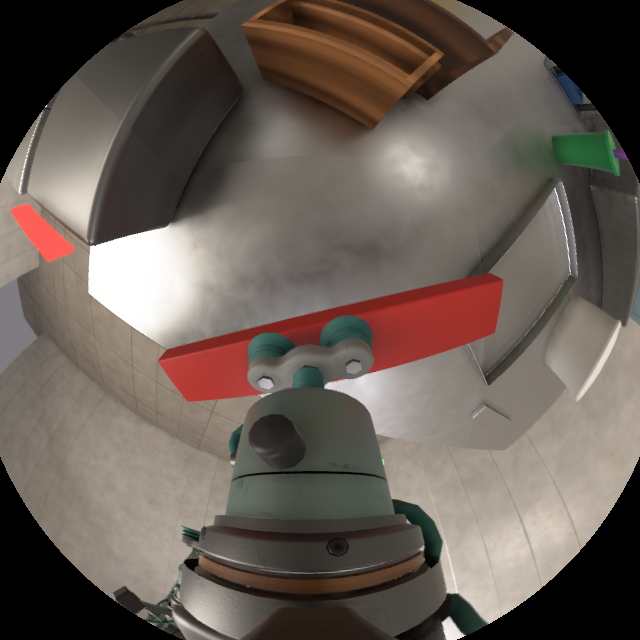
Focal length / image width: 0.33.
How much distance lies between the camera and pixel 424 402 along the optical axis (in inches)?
14.58

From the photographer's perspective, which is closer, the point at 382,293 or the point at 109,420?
the point at 382,293

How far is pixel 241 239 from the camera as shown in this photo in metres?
0.217

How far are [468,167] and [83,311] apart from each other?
263.6 centimetres

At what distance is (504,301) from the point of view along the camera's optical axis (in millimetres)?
265

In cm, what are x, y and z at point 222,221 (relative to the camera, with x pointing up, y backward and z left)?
(11.3, -20.5, 11.2)

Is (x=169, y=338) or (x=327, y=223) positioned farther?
(x=169, y=338)

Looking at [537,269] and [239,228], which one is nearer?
[239,228]

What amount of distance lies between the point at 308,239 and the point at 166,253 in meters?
0.189

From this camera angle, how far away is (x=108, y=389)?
1.569 meters

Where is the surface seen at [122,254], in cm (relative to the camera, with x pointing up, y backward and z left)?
(9.8, -20.4, 29.6)

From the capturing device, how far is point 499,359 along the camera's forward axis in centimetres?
33.1

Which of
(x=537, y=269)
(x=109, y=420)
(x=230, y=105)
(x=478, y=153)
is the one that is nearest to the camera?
(x=230, y=105)

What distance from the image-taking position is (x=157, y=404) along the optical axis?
162.4 centimetres

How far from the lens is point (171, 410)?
1.658 meters

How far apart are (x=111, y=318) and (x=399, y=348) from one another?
2.071 meters

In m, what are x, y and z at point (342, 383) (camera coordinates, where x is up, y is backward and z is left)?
(-0.102, -0.326, -0.036)

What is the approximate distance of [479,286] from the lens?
11.5 centimetres

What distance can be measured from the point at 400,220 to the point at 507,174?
0.720 ft

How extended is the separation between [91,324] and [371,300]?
8.061 ft

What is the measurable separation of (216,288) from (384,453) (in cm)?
232.8

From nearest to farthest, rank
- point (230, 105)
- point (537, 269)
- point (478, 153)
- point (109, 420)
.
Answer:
point (230, 105)
point (478, 153)
point (537, 269)
point (109, 420)

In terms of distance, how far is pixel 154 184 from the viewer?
0.124 metres
